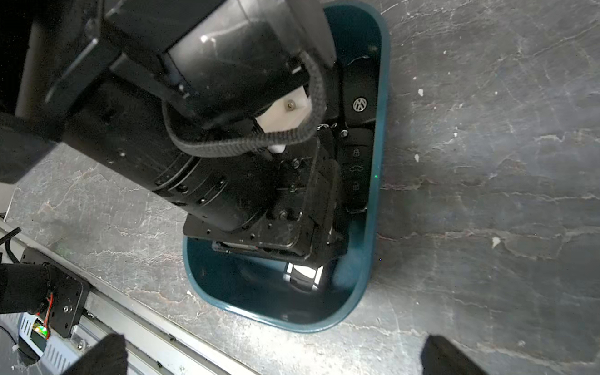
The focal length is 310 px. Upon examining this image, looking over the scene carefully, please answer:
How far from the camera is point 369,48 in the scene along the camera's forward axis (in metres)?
0.278

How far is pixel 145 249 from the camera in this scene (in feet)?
1.243

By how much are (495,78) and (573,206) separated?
103 mm

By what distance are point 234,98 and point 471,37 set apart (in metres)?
0.253

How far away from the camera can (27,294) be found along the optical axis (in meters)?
0.404

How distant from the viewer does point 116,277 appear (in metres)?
0.389

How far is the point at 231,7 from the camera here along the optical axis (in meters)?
0.084

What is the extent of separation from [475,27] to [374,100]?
0.103 meters

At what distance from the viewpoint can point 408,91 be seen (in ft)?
0.923

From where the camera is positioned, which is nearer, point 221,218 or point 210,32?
point 210,32

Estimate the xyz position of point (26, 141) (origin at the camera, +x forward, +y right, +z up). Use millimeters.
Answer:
(86, -83, 13)

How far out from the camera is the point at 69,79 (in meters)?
0.085

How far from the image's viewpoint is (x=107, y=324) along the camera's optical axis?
378mm

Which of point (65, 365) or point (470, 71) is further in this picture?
point (65, 365)

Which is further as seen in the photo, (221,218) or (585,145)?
(585,145)

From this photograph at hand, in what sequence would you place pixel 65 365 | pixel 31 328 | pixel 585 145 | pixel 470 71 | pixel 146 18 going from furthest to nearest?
pixel 31 328
pixel 65 365
pixel 470 71
pixel 585 145
pixel 146 18

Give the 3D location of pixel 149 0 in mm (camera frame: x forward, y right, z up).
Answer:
(77, -40, 47)

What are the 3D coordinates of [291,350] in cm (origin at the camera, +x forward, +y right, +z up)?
(27.6, -0.9, -13.3)

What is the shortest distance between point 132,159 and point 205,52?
5.7cm

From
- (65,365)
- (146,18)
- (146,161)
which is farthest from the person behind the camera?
(65,365)

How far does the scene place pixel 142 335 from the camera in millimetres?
350

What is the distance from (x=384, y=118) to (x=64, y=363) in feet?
1.602

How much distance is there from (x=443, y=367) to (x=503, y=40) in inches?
10.33
